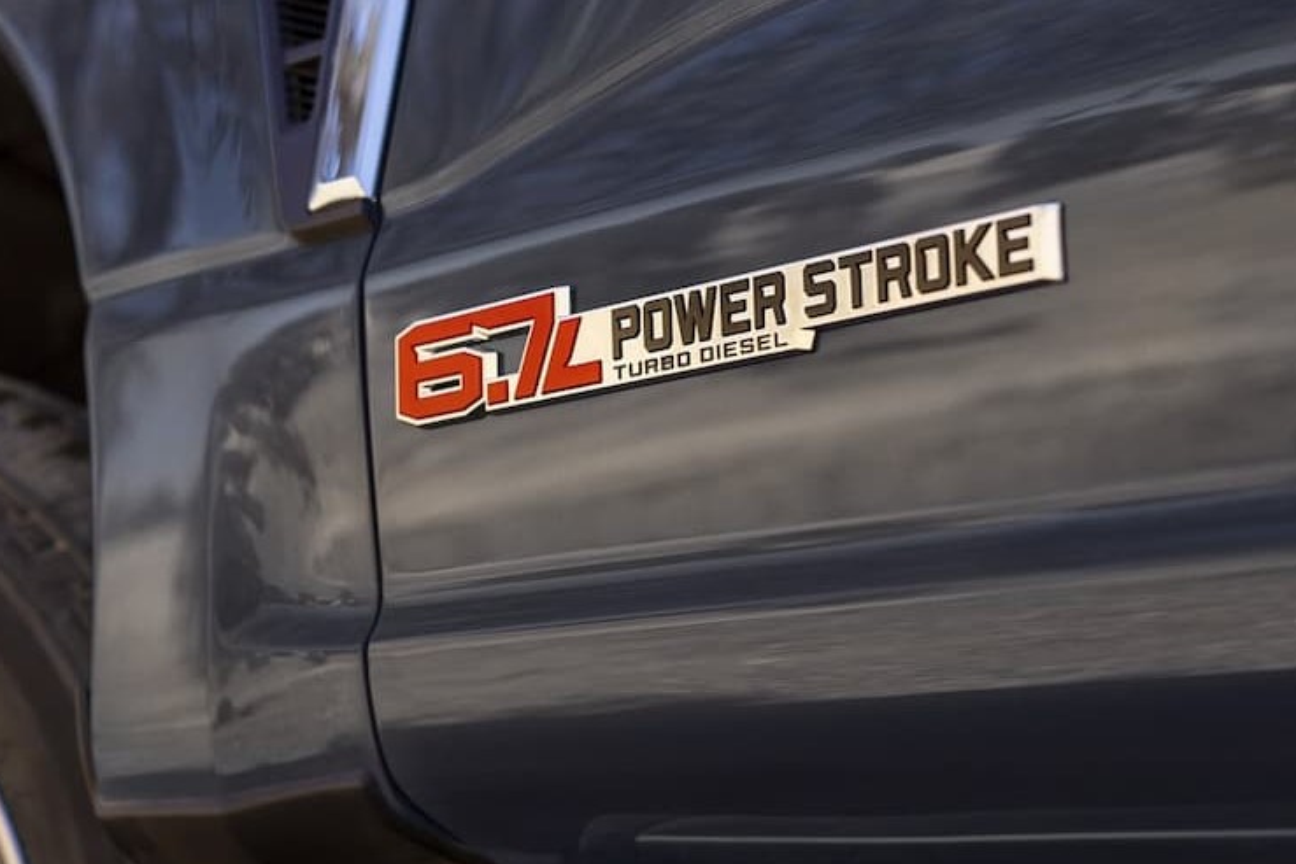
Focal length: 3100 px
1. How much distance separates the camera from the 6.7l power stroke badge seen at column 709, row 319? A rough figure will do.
The camera is 141 centimeters from the 6.7l power stroke badge seen at column 709, row 319.
